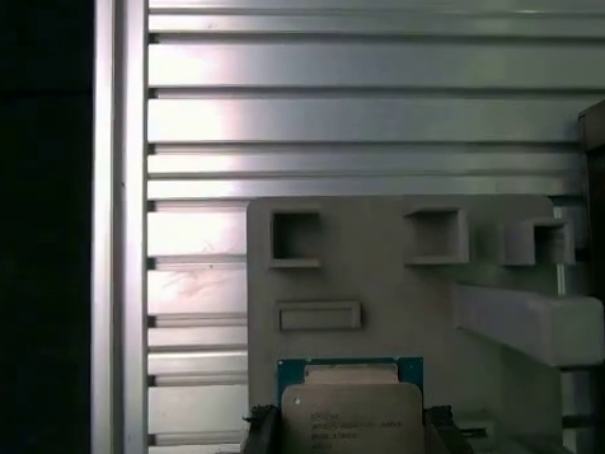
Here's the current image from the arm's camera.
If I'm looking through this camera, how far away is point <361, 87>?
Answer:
I'd say 362 millimeters.
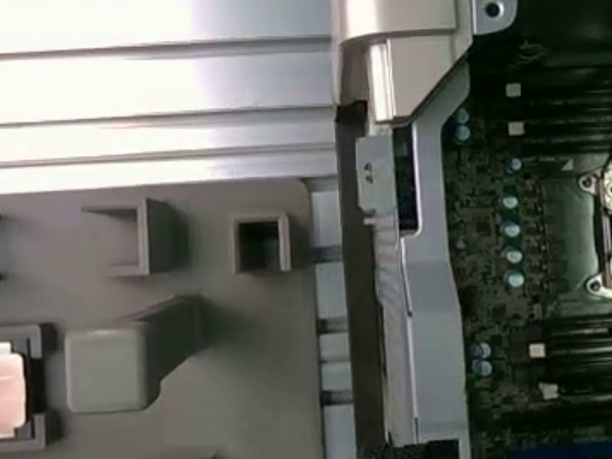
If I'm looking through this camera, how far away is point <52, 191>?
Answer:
I'd say 384 millimeters.
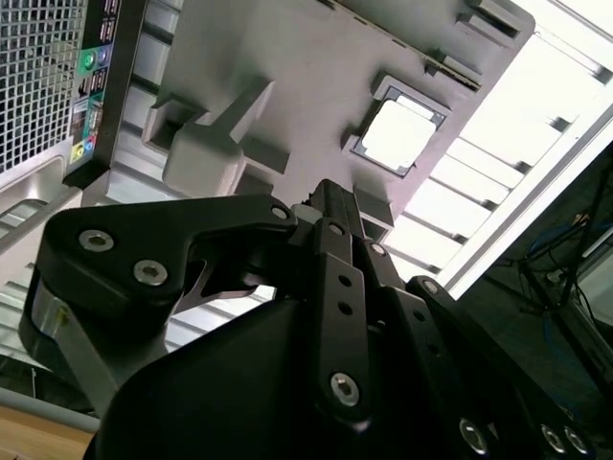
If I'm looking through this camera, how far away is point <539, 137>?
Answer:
I'd say 291 millimeters.
